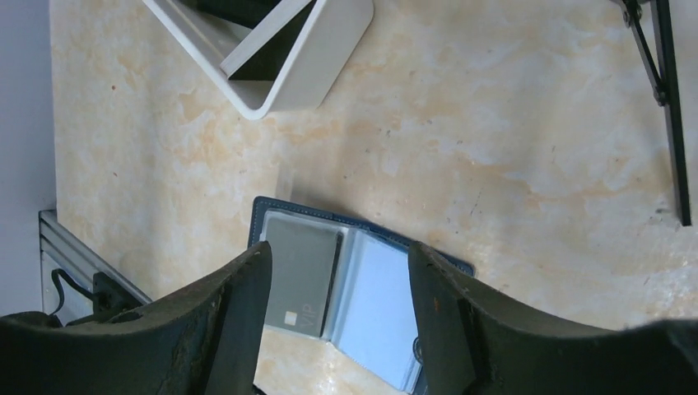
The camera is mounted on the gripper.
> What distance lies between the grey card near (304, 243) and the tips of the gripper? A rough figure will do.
4in in a straight line.
